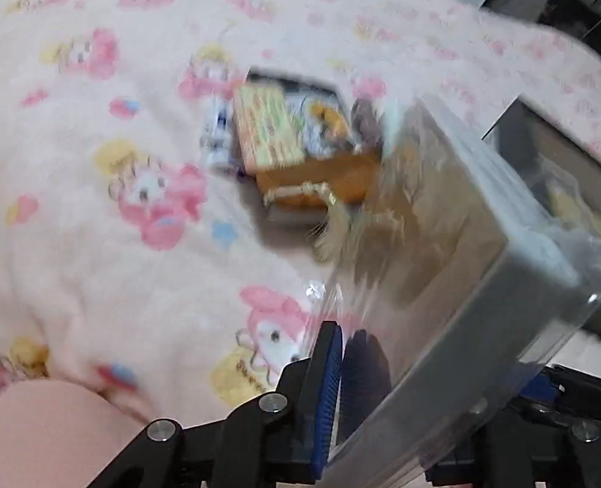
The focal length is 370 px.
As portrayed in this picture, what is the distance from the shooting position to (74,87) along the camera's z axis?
277 mm

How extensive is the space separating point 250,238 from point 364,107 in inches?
8.51

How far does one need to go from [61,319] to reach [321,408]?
0.187 metres

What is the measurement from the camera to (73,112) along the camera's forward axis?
264 millimetres

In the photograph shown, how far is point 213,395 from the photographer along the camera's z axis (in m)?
0.201

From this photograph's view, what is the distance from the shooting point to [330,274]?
27.4 centimetres

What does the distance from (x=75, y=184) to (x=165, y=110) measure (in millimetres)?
113

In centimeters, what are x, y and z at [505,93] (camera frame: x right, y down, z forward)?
(41.8, -32.2, 63.9)

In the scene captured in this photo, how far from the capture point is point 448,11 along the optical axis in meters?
0.827

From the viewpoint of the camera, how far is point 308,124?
0.319 meters

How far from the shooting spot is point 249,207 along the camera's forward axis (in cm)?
28.0

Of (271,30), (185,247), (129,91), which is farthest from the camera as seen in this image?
(271,30)

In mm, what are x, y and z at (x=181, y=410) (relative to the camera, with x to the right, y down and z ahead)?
(-72, 94, 189)

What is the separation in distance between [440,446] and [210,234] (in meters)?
0.220

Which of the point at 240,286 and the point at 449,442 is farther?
the point at 240,286

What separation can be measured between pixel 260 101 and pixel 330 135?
7.1 cm

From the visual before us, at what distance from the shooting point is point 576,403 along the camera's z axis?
122 millimetres

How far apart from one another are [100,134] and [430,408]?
0.999ft

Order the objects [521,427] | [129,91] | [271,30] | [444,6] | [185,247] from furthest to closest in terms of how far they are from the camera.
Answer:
[444,6]
[271,30]
[129,91]
[185,247]
[521,427]

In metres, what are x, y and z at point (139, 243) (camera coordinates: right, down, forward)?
(-0.110, 0.000, 0.232)

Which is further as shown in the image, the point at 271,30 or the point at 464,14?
the point at 464,14

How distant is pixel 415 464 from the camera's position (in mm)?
67
